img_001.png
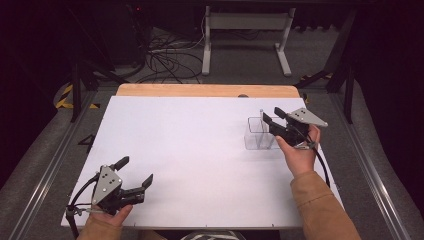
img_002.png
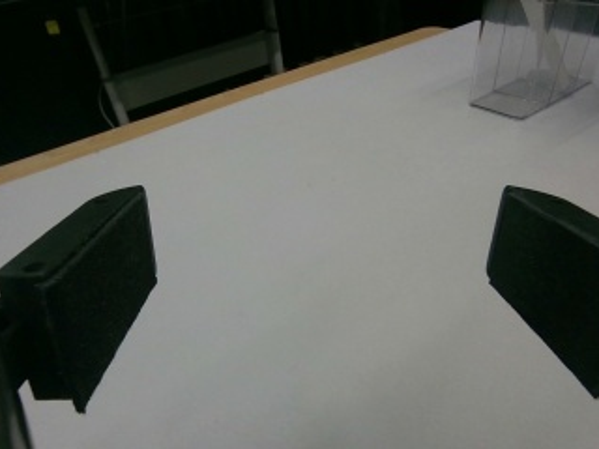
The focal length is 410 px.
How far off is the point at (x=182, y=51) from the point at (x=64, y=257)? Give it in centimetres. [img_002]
215.7 cm
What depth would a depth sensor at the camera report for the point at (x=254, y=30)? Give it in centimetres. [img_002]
206.0 cm
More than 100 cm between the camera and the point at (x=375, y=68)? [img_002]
no
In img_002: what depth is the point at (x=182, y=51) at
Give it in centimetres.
197.6 cm
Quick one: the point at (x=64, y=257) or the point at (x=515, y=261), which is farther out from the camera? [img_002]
the point at (x=515, y=261)
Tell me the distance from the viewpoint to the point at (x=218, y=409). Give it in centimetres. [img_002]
19.0 cm
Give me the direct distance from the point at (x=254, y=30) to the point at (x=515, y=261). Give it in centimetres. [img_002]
222.2 cm
